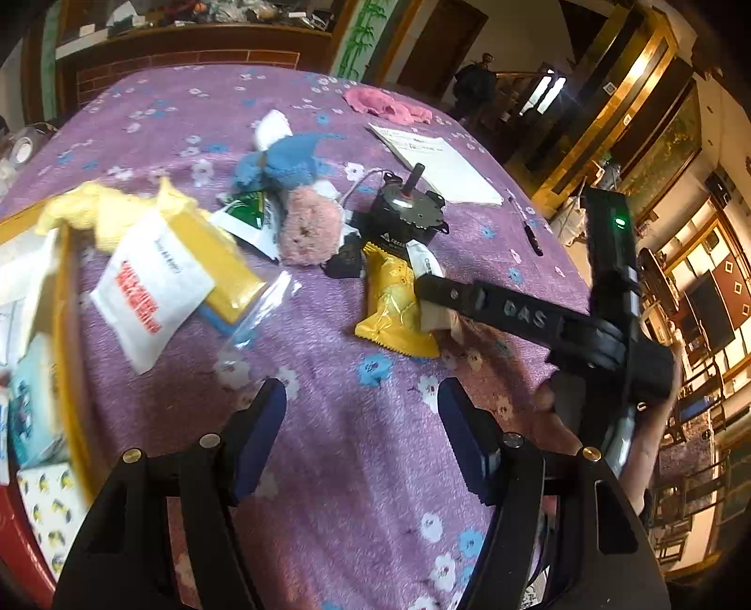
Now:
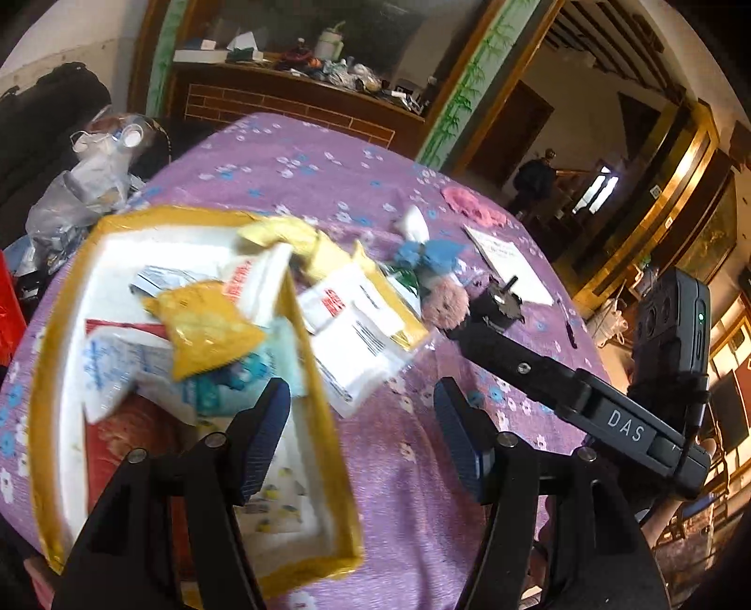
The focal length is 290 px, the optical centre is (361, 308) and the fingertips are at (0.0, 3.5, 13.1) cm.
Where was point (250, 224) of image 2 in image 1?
[40, 215]
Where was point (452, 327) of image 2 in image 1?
[325, 259]
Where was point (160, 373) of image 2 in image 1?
out of view
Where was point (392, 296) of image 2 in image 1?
[206, 242]
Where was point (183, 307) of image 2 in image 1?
out of view
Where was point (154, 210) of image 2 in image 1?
out of view
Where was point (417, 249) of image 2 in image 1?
[258, 160]
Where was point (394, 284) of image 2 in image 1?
[220, 221]
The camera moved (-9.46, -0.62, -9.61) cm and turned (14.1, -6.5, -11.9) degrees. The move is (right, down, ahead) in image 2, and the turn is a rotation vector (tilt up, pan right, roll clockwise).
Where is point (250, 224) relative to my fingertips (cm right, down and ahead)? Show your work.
Same point in image 1: (40, 215)
Lens distortion: too large to triangulate
Depth by eye ≈ 23.0 cm
Right of the camera ≈ -9.6 cm
Down from the camera ≈ -7.3 cm
Offset = (right, down, depth) − fingertips = (-9.6, -7.3, 23.0) − (0.0, 3.5, 13.1) = (-9.6, -10.8, 9.9) cm
Is that point where the fingertips would close? no
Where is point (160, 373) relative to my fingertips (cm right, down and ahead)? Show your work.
Same point in image 1: out of view, so can't triangulate
Depth by eye ≈ 11.8 cm
Right of the camera ≈ -10.2 cm
Down from the camera ≈ 3.3 cm
Offset = (right, down, depth) − fingertips = (-10.2, 3.3, 11.8) − (0.0, 3.5, 13.1) = (-10.2, -0.2, -1.3) cm
Is that point where the fingertips would close? no
